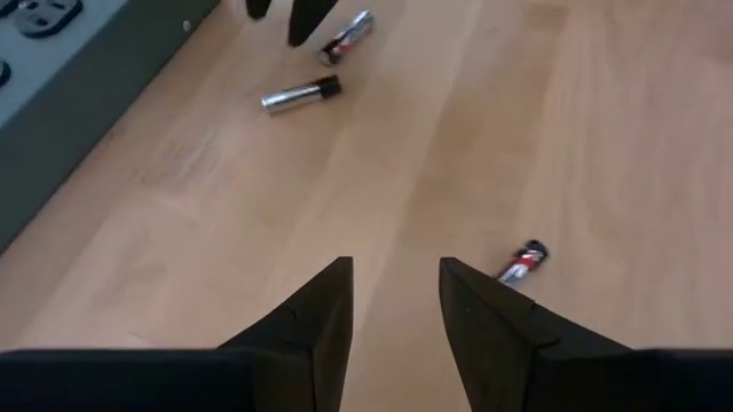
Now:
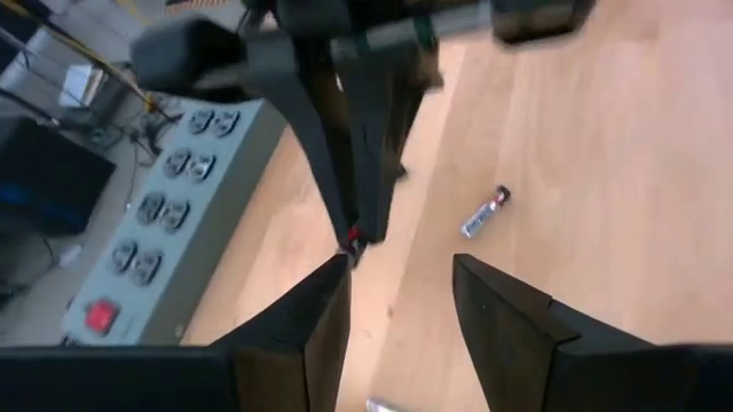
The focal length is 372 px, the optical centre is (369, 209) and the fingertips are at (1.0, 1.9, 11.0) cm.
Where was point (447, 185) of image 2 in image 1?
[439, 216]
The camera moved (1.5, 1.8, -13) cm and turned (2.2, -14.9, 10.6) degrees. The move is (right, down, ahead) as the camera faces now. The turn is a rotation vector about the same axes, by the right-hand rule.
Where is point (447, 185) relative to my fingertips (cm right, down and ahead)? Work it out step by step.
Same point in image 1: (439, 216)
Lens distortion: small
With the camera's turn undone = (439, 216) rotated by (-2.2, 14.9, -10.6) degrees = (548, 208)
Disparity in x = 548 - 447 = 101 px
Pixels from centre = 548 - 369 = 179 px
Depth = (focal length * move right - pixels from centre * move ahead) / disparity = (372 * 1.5 - 179 * (-13)) / 101 = (558 - (-2327)) / 101 = 2885 / 101 = 28.6 cm
Right of the camera = (x - centre x) * depth / focal length = (447 - 369) * 28.6 / 372 = 6.0 cm
Down from the camera = (y - centre y) * depth / focal length = (185 - 209) * 28.6 / 372 = -1.8 cm
From the fingertips = (right, down, depth) - fingertips = (6.0, -1.8, 28.6) - (1.0, 1.9, 11.0) = (5.0, -3.7, 17.6) cm
Would closing now pinch that exact spot? no
